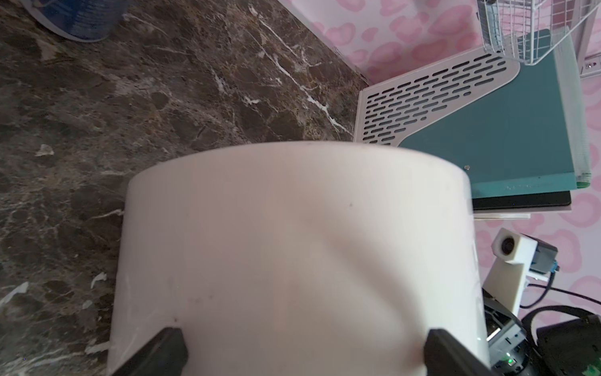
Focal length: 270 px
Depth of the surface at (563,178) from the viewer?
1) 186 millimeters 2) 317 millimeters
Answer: 2) 317 millimeters
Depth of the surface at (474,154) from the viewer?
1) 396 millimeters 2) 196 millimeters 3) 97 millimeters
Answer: 1) 396 millimeters
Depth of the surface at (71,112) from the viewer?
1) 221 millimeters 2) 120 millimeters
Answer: 1) 221 millimeters
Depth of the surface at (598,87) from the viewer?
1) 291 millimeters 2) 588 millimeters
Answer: 2) 588 millimeters
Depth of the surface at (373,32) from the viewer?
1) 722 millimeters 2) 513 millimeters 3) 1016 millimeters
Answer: 2) 513 millimeters
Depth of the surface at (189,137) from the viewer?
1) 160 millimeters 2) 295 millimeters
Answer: 2) 295 millimeters
